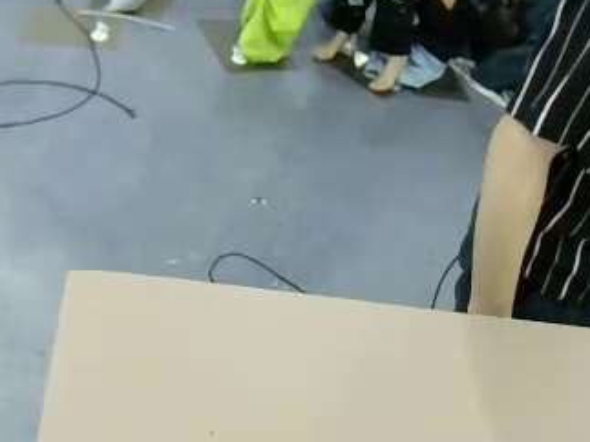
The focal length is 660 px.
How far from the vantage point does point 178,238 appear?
73.23 inches

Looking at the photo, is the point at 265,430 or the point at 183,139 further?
the point at 183,139

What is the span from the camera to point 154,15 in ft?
8.706

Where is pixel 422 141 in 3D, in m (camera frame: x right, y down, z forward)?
(0.482, -0.305, 2.459)

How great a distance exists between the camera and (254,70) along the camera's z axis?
8.263 ft

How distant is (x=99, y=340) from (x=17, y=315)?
1205mm

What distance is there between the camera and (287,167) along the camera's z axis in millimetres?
2175

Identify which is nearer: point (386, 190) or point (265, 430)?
point (265, 430)

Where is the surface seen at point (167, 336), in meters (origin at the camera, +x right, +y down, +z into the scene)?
(-0.104, 0.094, 0.525)

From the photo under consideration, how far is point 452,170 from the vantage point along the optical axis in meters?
2.379

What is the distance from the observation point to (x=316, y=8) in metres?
2.890

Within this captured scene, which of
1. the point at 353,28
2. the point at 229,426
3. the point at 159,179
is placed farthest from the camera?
the point at 353,28

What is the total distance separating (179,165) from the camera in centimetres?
206.8

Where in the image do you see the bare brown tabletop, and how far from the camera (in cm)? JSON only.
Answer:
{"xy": [209, 428], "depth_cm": 48.0}

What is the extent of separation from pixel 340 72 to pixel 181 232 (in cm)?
112.0

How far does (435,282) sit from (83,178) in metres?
1.115

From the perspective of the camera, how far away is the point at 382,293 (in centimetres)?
188.6

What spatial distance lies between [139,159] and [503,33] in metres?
2.025
